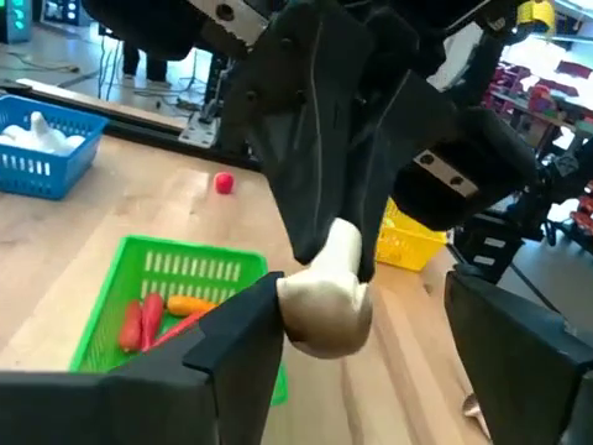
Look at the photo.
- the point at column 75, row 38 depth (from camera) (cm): 468.8
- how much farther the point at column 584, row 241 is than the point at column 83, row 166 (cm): 268.7
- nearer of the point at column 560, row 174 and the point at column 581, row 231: point at column 560, row 174
